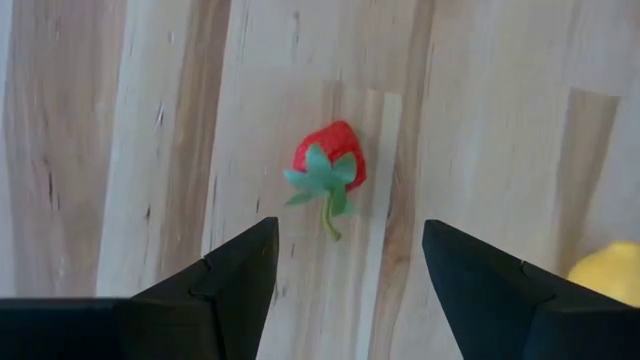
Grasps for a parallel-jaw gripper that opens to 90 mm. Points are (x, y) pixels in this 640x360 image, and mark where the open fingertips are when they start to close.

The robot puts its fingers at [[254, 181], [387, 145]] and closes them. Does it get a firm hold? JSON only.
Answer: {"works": true}

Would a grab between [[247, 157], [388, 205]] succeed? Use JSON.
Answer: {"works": true}

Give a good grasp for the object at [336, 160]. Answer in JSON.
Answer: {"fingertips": [[272, 141], [376, 186]]}

